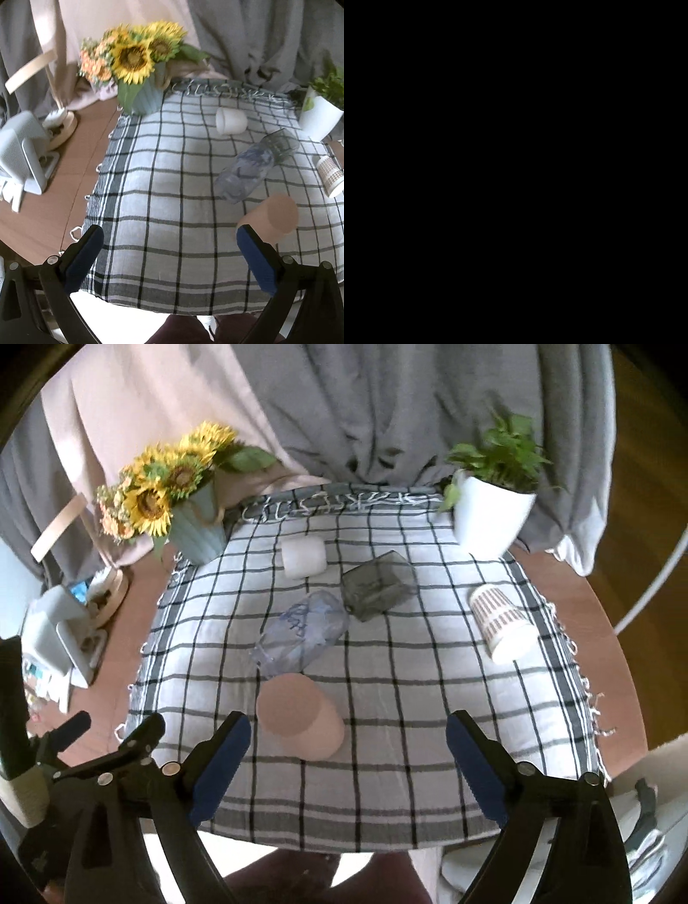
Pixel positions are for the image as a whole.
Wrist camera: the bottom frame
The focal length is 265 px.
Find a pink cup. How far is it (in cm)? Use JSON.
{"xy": [301, 723], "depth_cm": 19.7}
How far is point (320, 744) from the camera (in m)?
0.232
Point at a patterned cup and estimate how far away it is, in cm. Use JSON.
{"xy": [503, 624], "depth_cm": 28.2}
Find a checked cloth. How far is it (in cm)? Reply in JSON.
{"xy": [409, 689], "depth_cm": 31.4}
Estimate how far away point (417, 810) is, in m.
0.237
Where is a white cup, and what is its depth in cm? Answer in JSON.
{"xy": [303, 557], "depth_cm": 38.0}
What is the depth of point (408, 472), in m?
0.446
